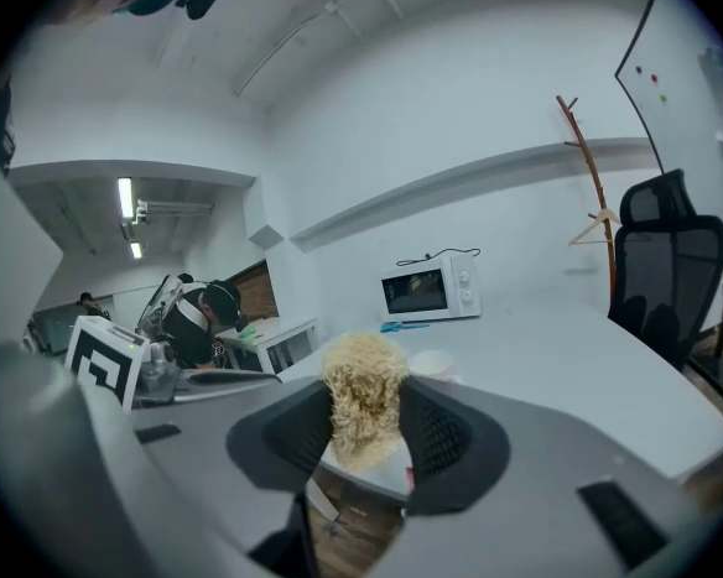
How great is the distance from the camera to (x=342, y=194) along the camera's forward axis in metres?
1.233

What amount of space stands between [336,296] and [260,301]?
134.1 cm

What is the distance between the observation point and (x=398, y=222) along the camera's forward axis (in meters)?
1.205

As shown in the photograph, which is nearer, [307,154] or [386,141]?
[386,141]

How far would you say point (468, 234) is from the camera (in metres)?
0.987

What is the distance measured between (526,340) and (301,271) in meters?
1.637

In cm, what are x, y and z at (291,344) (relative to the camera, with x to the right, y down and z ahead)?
(-71.5, 57.2, 181.3)

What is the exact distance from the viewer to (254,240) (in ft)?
5.471

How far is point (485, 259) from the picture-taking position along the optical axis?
37.82 inches

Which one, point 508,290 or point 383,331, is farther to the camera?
point 508,290

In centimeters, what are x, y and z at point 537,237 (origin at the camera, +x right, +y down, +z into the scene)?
(98.4, -28.4, 77.7)

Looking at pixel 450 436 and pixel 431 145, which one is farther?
pixel 431 145

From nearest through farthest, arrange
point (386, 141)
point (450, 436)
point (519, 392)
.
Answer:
point (450, 436)
point (519, 392)
point (386, 141)

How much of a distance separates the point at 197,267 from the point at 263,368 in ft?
13.281

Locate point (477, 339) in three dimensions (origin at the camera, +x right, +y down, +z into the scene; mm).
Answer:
(344, 154, 494)

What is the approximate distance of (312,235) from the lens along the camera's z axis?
161.7cm

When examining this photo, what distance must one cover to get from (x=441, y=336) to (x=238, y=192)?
2.933 meters

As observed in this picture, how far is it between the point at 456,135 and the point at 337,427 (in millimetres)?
1271

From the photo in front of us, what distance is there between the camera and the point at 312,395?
8.5 centimetres

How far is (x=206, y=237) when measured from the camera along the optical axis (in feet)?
9.735

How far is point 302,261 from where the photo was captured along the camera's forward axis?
66.33 inches

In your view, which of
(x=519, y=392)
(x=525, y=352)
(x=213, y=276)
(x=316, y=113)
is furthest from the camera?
(x=213, y=276)

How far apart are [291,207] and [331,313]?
1.023 meters
